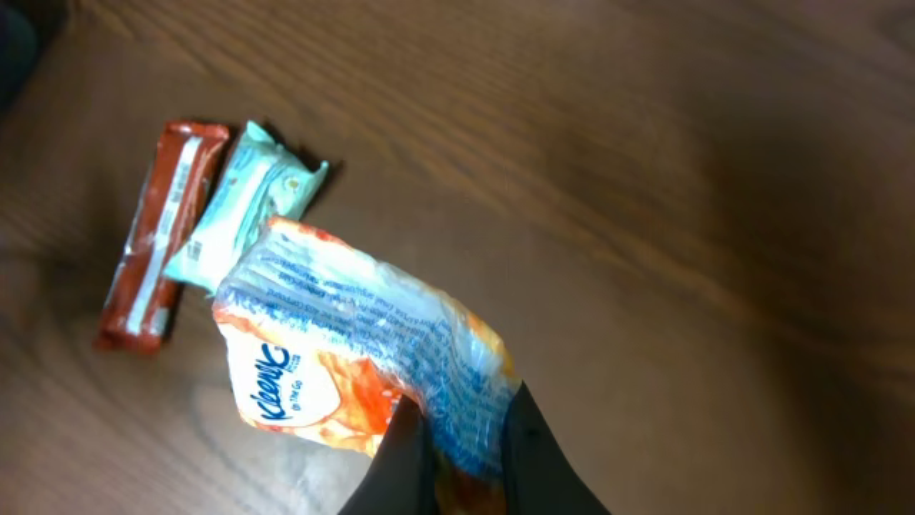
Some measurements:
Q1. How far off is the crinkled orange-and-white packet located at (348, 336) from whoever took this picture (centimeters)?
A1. 7.9 cm

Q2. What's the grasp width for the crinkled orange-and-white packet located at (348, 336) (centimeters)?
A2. 5.6 cm

